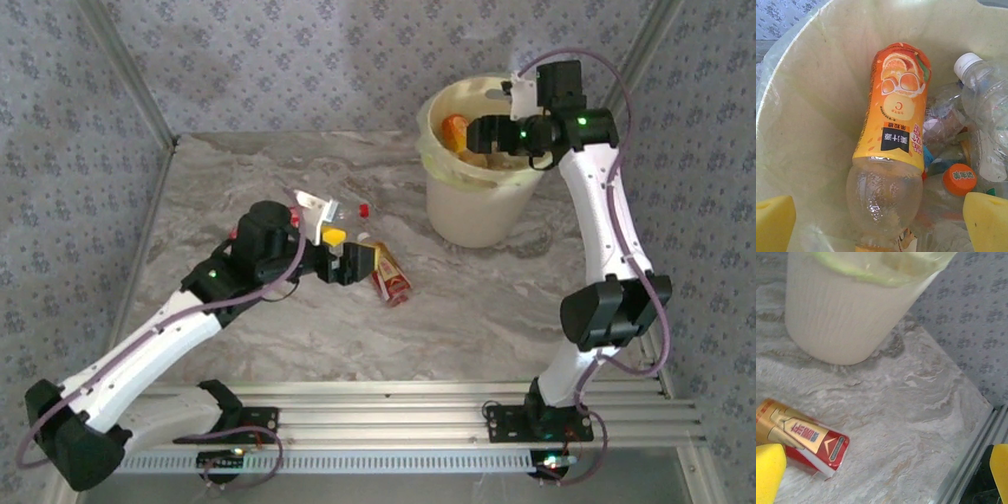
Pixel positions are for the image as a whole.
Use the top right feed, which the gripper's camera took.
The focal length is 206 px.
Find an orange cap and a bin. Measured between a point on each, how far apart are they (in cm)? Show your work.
Orange cap: pixel (959, 178), depth ≈ 20.8 cm
Bin: pixel (787, 105), depth ≈ 16.5 cm
Offset across the image ≈ 17.2 cm
Depth offset = 20.8 − 16.5 = 4.3 cm
Distance = √(offset across the image² + depth offset²) = √(17.2² + 4.3²) = 17.7 cm
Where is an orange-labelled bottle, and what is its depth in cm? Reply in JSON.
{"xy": [894, 105], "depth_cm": 17.5}
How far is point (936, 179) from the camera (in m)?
0.231
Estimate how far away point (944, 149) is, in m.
0.274
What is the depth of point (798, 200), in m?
0.159
